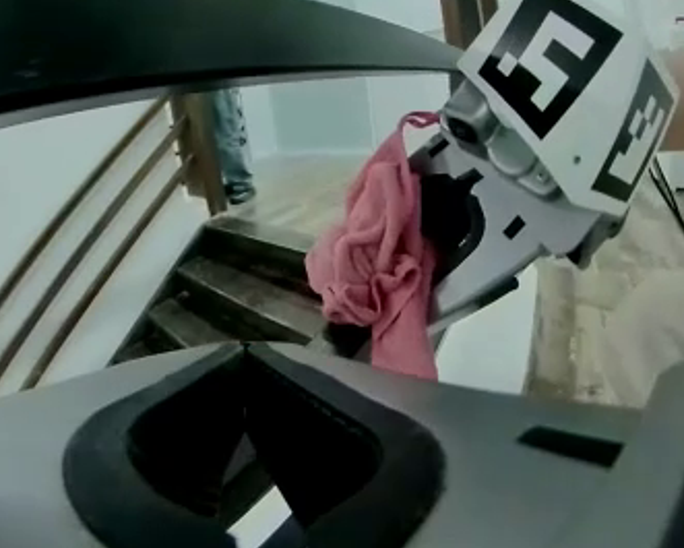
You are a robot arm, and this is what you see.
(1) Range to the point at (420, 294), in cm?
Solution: Estimated at 19 centimeters.
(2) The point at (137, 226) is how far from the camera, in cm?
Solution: The point at (137, 226) sits about 139 centimeters away.
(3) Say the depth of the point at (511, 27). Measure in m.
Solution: It's roughly 0.12 meters from the lens.
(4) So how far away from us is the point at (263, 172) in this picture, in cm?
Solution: It's roughly 277 centimeters from the lens.
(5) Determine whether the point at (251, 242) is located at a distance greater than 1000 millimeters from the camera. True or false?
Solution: true
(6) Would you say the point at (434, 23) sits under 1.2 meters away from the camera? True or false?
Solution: false
